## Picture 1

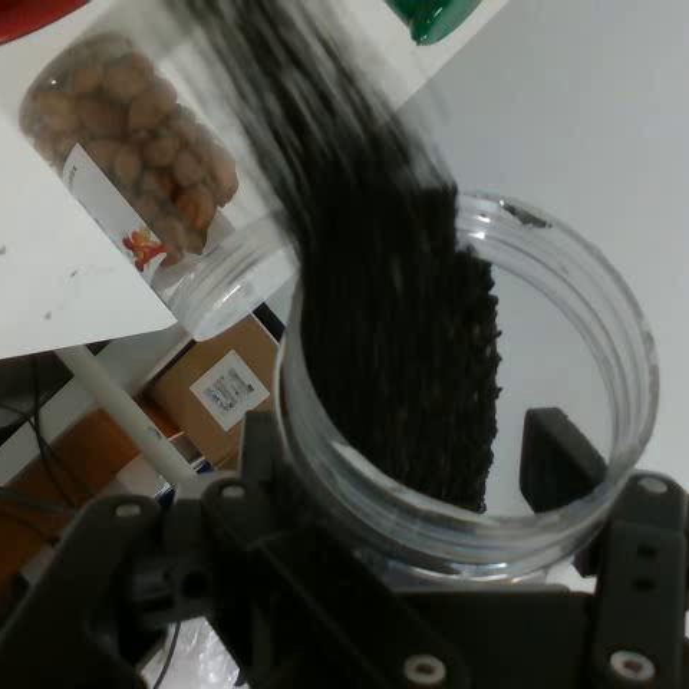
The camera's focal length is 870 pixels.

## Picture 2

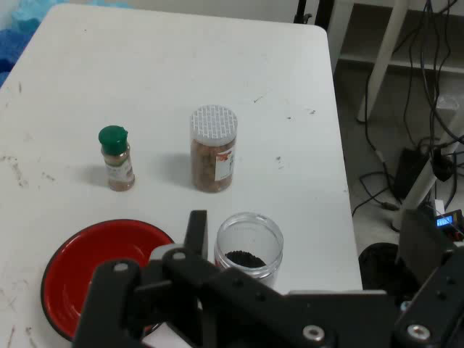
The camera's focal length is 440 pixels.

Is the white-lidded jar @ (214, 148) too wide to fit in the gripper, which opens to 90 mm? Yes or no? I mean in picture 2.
No
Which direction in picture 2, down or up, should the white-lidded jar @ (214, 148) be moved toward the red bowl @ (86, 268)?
Down
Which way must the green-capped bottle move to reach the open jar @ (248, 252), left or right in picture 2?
Right
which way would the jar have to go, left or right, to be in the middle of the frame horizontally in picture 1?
Right
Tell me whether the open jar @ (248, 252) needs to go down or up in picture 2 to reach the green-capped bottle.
Up
